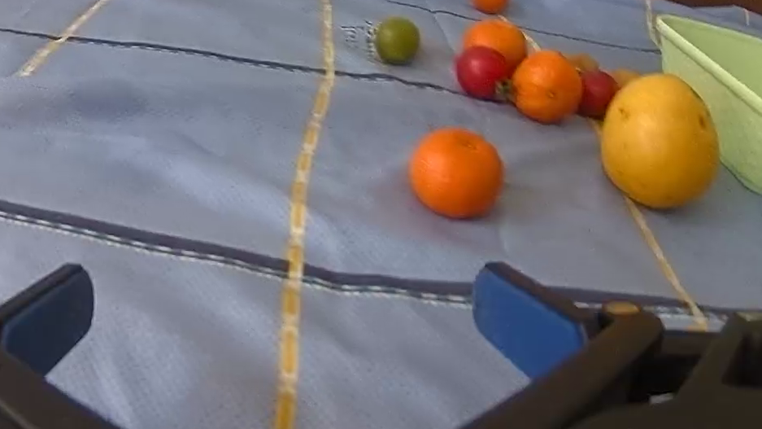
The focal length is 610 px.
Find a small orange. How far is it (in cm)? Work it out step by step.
Location: (455, 170)
Opposite edges: (414, 152), (498, 194)
Apparent span = sqrt((498 - 414)^2 + (194 - 152)^2) = 94 px
Physical span: about 3.8 cm
Distance from the camera = focal length * physical span / apparent span = 610 * 3.8 / 94 = 24.7 cm
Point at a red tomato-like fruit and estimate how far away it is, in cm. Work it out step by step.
Location: (481, 67)
Opposite edges: (457, 55), (500, 84)
Apparent span = sqrt((500 - 457)^2 + (84 - 55)^2) = 52 px
Physical span: about 3.0 cm
Distance from the camera = focal length * physical span / apparent span = 610 * 3.0 / 52 = 35.2 cm
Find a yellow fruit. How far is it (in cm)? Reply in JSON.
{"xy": [658, 129], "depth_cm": 23.4}
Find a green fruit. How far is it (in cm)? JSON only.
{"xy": [396, 34], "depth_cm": 35.7}
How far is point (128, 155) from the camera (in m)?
0.25
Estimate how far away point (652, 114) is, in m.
0.24
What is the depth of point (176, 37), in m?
0.36
